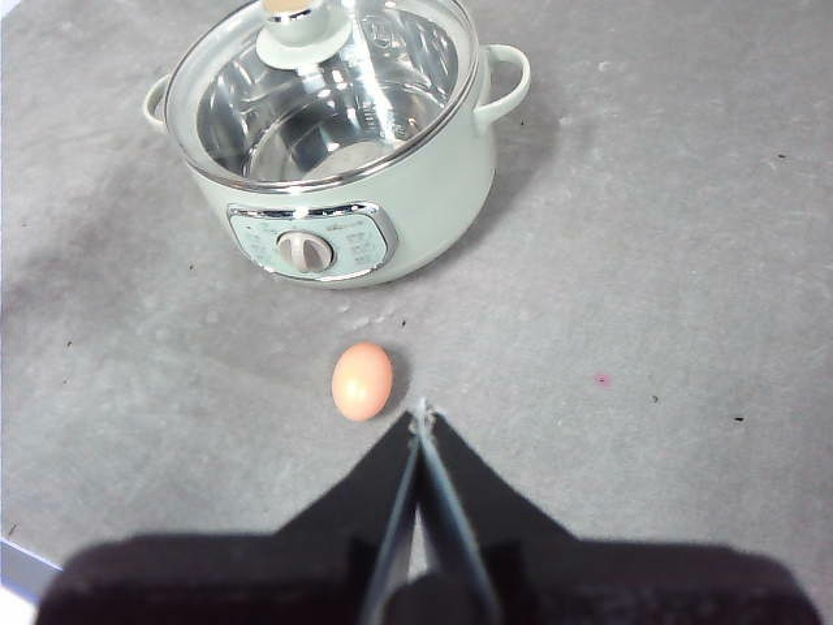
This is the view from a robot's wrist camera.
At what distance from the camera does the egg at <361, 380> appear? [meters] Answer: About 0.413 m.
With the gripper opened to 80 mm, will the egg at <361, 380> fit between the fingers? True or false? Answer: True.
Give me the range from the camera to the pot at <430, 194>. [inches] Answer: About 16.4 in.
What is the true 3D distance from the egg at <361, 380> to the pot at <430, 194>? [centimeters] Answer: About 14.1 cm.
